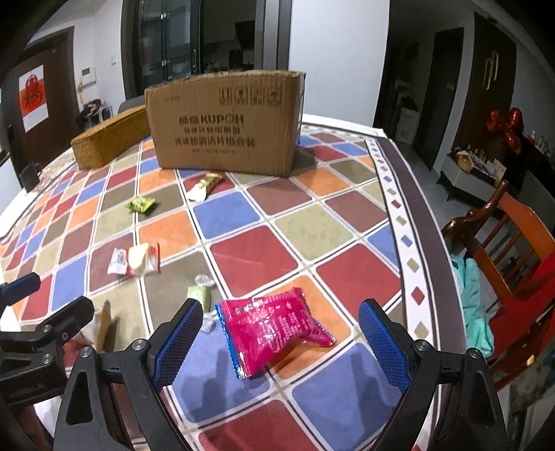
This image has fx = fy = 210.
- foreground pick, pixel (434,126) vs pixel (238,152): pixel (238,152)
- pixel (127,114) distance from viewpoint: 39 cm
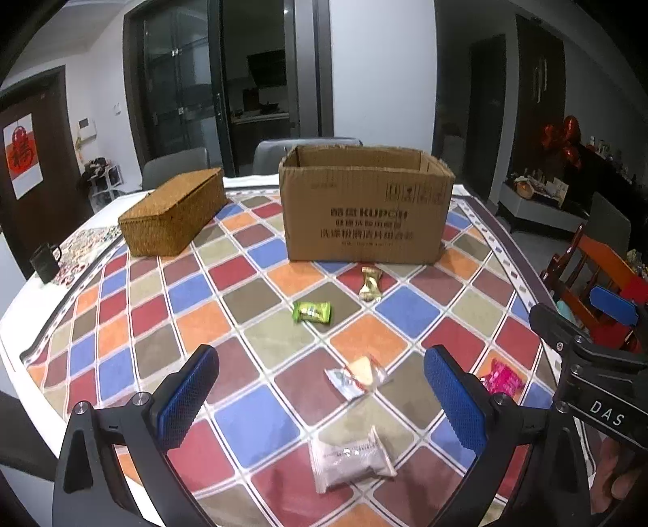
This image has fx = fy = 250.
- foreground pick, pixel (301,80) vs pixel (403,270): pixel (403,270)
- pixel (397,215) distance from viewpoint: 31 cm
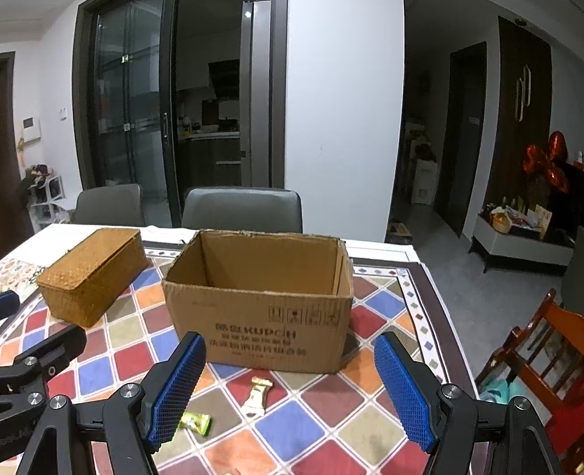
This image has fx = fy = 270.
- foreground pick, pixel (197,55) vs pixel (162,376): pixel (162,376)
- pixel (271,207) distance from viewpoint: 80 cm
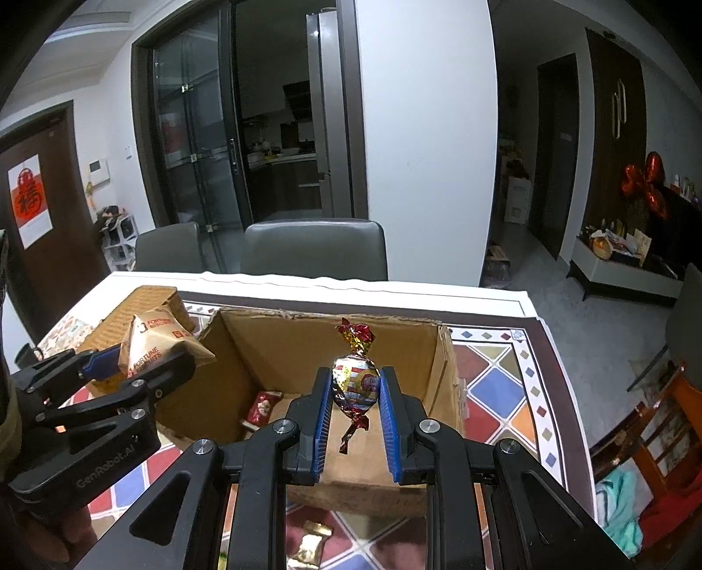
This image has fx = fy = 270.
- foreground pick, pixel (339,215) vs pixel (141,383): pixel (141,383)
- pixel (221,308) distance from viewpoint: 26 cm
